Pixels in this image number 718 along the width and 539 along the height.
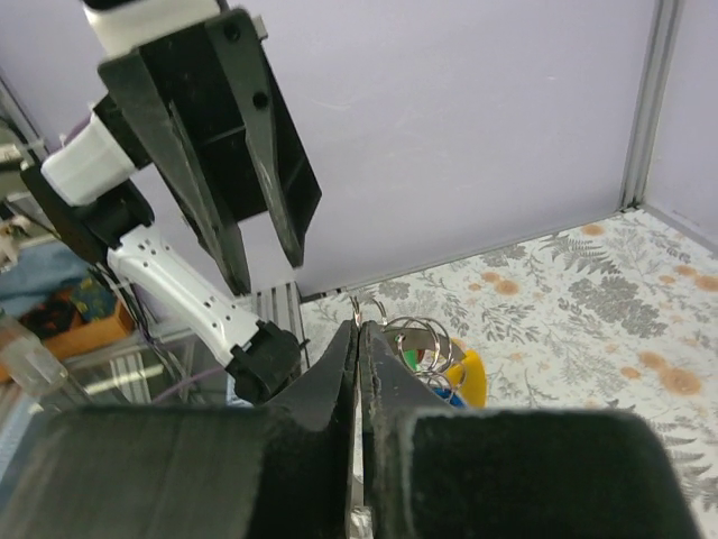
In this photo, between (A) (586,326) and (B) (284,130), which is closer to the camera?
(B) (284,130)

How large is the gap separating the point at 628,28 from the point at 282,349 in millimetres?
771

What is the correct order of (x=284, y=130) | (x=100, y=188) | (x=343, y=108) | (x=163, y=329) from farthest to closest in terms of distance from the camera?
1. (x=163, y=329)
2. (x=343, y=108)
3. (x=100, y=188)
4. (x=284, y=130)

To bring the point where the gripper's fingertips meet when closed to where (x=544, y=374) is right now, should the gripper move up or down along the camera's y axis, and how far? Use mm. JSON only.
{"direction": "down", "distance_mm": 119}

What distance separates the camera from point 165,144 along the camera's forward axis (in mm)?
193

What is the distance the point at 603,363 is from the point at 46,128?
868 millimetres

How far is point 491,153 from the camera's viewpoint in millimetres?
811

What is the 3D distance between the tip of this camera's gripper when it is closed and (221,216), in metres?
0.092

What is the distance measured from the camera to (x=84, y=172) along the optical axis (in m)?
0.427

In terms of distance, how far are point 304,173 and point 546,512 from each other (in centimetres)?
23.1

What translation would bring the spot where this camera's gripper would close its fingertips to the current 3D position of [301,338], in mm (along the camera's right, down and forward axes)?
(-104, 90, 599)

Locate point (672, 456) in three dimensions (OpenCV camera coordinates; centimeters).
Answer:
(34.6, 20.3, 48.5)

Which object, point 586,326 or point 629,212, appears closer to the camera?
point 586,326

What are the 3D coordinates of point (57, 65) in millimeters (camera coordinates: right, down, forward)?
(-423, -290, 602)

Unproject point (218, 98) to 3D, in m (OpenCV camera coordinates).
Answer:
(-0.069, -0.084, 0.208)

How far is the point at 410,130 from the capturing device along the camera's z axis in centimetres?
75.6

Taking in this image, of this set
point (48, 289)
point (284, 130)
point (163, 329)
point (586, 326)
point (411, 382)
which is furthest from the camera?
point (48, 289)

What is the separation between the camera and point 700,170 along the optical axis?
29.78 inches

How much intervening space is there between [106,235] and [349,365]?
49.9cm

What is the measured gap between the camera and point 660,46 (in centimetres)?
74.1

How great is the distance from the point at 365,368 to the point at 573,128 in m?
0.868

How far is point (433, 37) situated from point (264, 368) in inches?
21.86

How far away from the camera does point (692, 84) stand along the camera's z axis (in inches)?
28.55

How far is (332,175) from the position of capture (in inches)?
30.47

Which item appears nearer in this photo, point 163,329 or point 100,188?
point 100,188

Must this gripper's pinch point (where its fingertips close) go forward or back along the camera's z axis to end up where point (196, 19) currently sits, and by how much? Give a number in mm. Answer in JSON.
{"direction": "forward", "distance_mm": 44}

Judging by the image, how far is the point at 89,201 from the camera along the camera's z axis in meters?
0.476
